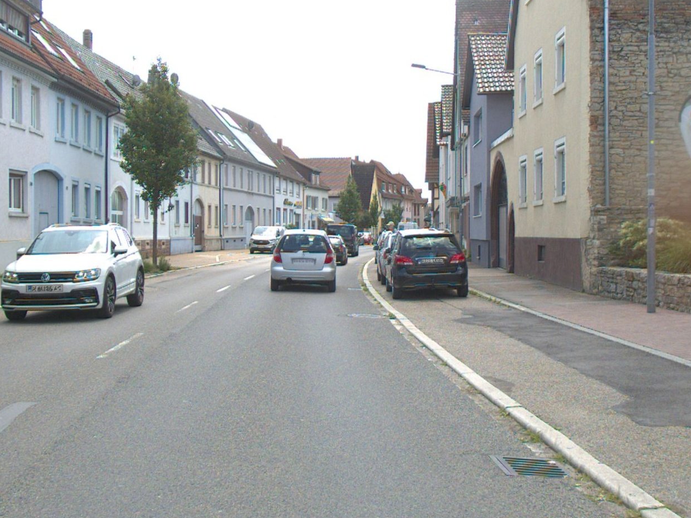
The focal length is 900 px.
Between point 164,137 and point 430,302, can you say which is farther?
point 164,137

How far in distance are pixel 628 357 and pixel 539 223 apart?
14814 millimetres

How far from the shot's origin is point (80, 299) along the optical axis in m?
15.8

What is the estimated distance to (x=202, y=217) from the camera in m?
63.6

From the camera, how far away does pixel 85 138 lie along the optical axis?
3753 cm

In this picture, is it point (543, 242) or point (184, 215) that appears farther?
point (184, 215)

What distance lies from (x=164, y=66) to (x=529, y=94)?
17.2 metres

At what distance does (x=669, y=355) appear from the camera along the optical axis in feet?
34.9

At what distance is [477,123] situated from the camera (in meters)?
39.2

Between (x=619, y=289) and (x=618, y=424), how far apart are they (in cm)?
1161

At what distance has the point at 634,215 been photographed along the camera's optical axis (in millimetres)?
19480

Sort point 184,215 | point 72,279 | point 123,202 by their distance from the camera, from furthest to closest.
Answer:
1. point 184,215
2. point 123,202
3. point 72,279

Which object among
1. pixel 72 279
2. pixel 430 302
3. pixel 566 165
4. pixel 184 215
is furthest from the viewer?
pixel 184 215

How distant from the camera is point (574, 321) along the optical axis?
14694 millimetres

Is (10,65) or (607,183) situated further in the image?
(10,65)

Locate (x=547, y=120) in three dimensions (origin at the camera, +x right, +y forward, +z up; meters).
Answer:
(5.39, 24.16, 3.53)

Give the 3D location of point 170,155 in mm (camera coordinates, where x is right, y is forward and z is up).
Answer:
(-7141, 36556, 4015)

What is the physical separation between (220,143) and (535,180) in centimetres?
4828

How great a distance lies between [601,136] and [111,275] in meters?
11.3

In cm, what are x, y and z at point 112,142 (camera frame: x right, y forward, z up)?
(-1073, 4112, 509)

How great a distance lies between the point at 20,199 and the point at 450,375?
23.9 m

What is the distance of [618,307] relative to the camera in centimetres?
1647

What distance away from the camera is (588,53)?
20501 millimetres
